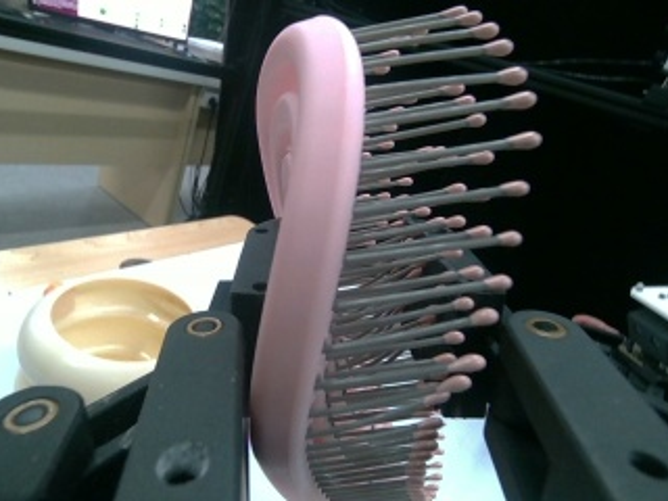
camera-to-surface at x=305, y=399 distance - 7.2 centimeters.
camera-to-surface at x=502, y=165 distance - 117.6 centimeters.
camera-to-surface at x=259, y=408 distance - 7.2 centimeters.
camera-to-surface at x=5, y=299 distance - 35.9 centimeters.
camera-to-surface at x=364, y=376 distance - 8.4 centimeters.
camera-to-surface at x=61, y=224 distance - 176.8 centimeters.
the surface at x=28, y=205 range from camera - 180.9 centimeters.
